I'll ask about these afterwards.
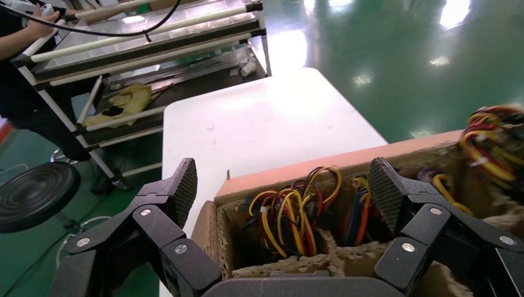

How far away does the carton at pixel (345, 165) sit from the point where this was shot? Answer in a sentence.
Its depth is about 0.29m.

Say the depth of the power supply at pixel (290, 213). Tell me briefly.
About 0.25m from the camera.

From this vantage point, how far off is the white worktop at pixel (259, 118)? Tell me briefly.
Estimated at 0.84m.

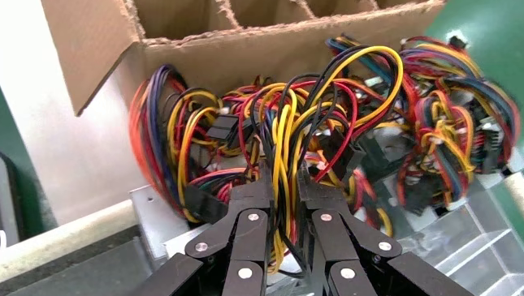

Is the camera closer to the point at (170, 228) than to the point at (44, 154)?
yes

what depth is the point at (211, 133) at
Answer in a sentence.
Its depth is about 0.30m.

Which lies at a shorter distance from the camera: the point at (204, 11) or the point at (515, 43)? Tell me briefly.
The point at (204, 11), it seems.

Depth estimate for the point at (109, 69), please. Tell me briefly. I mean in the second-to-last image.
About 1.22m.

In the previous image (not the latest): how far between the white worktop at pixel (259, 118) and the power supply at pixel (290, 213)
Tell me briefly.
Estimated: 0.61m.

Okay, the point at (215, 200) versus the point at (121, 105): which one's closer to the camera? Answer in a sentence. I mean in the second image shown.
The point at (215, 200) is closest.

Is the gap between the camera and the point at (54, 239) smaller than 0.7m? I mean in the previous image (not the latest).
no

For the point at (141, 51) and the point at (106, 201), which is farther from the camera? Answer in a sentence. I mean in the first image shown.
That would be the point at (106, 201).

